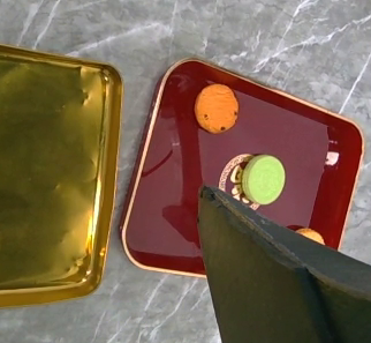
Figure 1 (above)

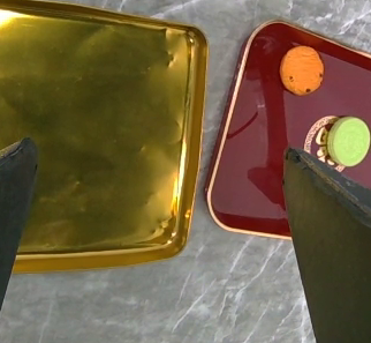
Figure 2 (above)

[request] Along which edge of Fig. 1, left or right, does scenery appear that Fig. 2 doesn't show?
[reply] Right.
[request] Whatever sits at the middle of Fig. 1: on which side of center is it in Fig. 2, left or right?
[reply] Right.
